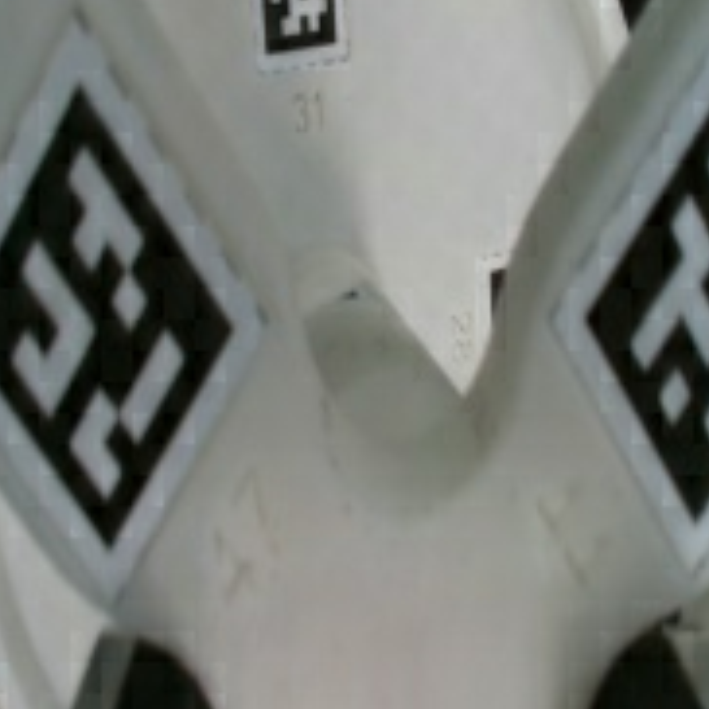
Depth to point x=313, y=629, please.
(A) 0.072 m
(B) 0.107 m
A

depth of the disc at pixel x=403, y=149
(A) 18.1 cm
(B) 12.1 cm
A

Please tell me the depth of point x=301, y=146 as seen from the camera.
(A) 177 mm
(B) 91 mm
A

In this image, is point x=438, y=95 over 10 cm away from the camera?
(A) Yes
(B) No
A

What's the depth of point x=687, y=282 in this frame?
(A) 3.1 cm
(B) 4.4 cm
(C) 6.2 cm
C

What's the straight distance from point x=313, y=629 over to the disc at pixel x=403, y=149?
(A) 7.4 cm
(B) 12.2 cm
B

